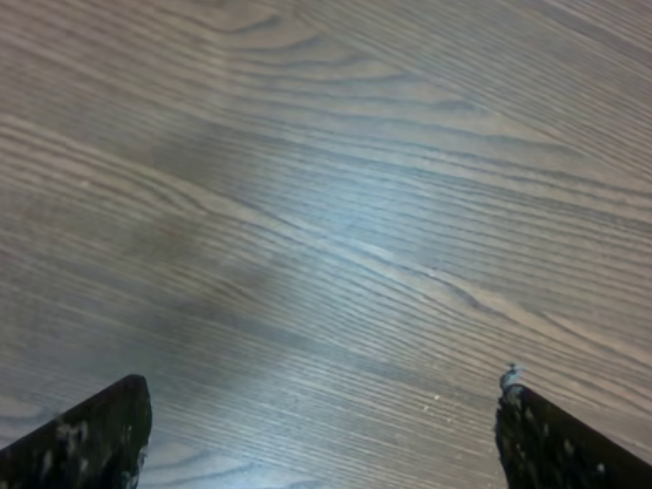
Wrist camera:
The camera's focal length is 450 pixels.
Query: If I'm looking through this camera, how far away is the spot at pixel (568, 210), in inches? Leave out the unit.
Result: 12.9
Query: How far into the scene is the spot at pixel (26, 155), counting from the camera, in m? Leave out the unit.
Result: 0.268
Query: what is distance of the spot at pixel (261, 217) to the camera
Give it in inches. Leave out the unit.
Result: 11.5
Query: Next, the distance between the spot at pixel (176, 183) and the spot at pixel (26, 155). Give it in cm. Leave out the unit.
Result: 8.8
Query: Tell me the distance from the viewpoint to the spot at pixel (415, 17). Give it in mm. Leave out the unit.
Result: 304
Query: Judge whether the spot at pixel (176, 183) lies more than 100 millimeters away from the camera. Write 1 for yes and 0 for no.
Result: 1
